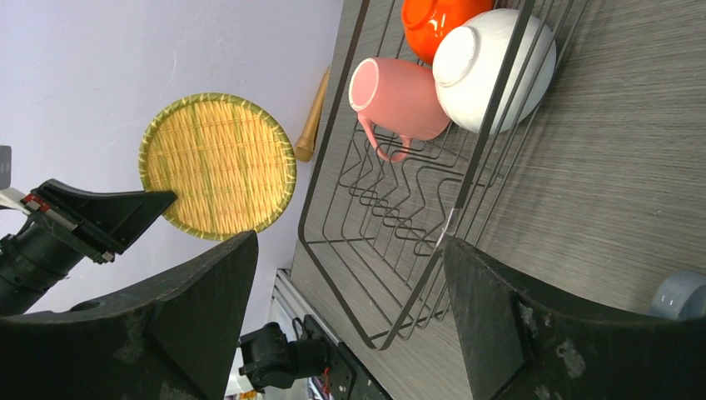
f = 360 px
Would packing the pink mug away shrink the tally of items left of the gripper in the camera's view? no
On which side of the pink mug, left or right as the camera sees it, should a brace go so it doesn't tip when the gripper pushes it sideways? right
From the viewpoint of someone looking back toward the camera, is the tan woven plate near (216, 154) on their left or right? right
